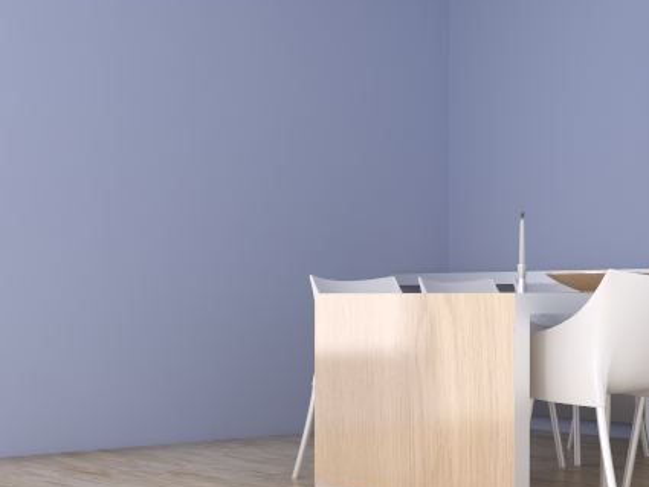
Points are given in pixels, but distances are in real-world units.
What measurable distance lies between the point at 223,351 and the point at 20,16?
1868mm

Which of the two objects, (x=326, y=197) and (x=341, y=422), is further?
(x=326, y=197)

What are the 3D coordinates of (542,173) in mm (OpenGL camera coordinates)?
(1174, 377, -7236)

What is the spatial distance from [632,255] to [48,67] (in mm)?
2964

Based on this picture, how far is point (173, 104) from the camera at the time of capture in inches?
262

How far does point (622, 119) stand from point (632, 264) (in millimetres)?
742

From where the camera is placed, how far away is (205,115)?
676cm

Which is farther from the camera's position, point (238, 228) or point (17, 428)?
point (238, 228)

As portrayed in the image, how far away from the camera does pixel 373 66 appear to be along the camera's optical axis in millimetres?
7460

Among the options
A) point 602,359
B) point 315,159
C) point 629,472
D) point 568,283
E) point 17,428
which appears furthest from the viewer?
point 315,159

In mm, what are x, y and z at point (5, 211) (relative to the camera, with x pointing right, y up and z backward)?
(-1400, 138, -6081)

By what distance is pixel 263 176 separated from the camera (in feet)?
22.9

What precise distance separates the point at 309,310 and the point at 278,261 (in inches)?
12.7

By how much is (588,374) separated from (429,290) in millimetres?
1599

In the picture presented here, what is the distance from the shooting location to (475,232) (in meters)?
7.62

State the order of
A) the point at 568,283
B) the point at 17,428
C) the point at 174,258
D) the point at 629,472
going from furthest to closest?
the point at 174,258 → the point at 17,428 → the point at 568,283 → the point at 629,472

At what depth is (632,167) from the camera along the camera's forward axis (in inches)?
266

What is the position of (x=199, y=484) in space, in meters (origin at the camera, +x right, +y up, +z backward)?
(-0.47, -0.91, -5.09)

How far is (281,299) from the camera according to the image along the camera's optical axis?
7.02m

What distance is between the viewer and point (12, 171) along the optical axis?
6.11 metres

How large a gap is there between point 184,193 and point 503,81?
197cm

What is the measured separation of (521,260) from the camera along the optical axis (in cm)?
548
